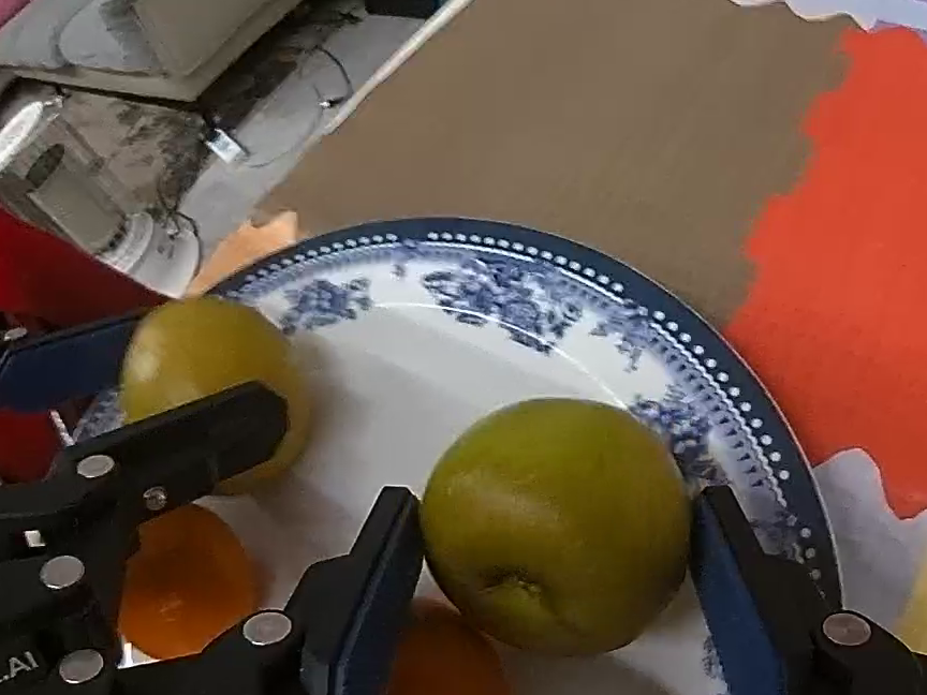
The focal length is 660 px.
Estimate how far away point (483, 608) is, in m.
0.104
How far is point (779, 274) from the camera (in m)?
0.167
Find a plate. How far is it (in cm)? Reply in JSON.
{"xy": [423, 328], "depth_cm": 17.1}
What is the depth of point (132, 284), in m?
0.341
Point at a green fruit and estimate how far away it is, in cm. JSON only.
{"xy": [554, 517], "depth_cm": 9.7}
